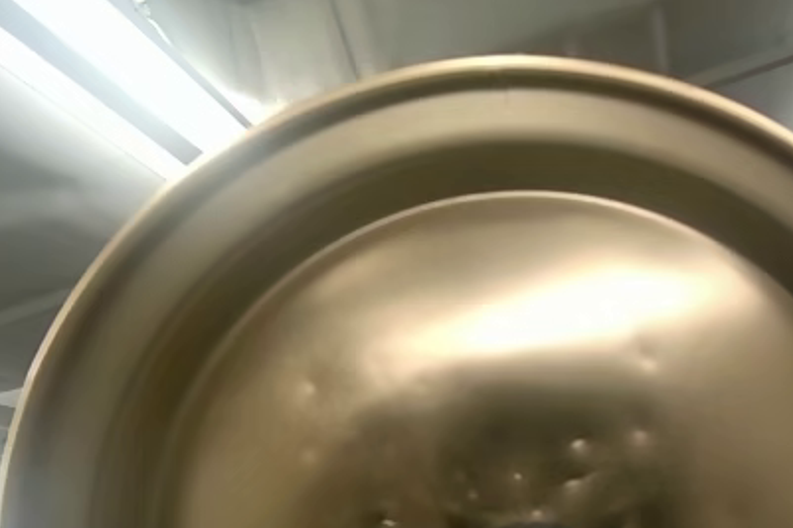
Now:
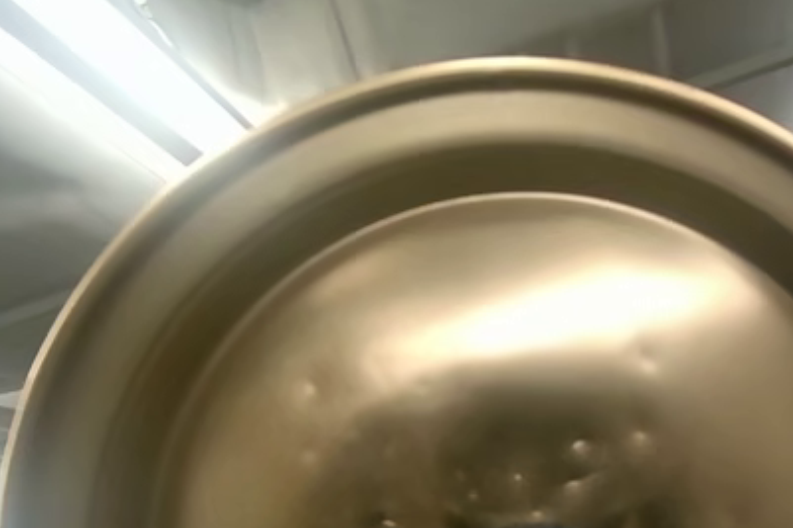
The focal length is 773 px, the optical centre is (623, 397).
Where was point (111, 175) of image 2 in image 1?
[110, 173]
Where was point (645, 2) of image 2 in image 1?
[645, 1]
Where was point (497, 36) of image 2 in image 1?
[496, 34]
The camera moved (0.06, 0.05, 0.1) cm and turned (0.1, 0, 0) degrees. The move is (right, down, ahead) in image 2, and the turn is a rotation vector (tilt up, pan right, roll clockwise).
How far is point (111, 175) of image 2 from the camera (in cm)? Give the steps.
In image 1: (110, 173)
Lens distortion: small
Corrected for the turn = (110, 173) rotated by (-0.1, 0, 0) degrees = (110, 174)
Disparity in x = 110 - 111 = -1 px, too small to triangulate
Depth by eye ≈ 243.1 cm
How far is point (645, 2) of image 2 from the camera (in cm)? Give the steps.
In image 1: (645, 1)
Lens distortion: small
Corrected for the turn = (645, 1) rotated by (-0.1, 0, 0) degrees = (645, 3)
Disparity in y = 3 - 2 = 1 px, too small to triangulate
Depth by eye ≈ 226.3 cm
